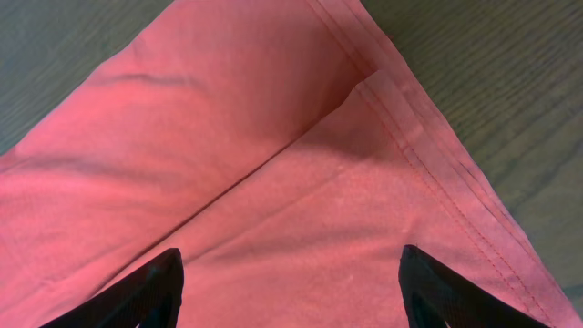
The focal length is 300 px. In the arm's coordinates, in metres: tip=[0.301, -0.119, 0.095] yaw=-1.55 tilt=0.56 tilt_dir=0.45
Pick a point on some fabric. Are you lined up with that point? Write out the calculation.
Fabric: pixel (250, 146)
Where the gripper would land: (329, 227)
Gap right in the image ≈ -0.057 m
Gap up in the image ≈ 0.055 m
Image right, in the arm's axes = (cos(yaw), sin(yaw)) = (cos(-1.55), sin(-1.55)) = (0.021, -1.000)
Image up, in the arm's axes = (-sin(yaw), cos(yaw)) = (1.000, 0.021)
Move = gap right × image right + gap up × image up = -0.057 × (0.021, -1.000) + 0.055 × (1.000, 0.021) = (0.054, 0.058) m
Goal = tip + move = (0.301, -0.119) + (0.054, 0.058) = (0.355, -0.061) m
Length of the move = √(0.054² + 0.058²) = 0.079 m
Lined up (within 0.02 m)? 0.079 ≥ 0.02, so no
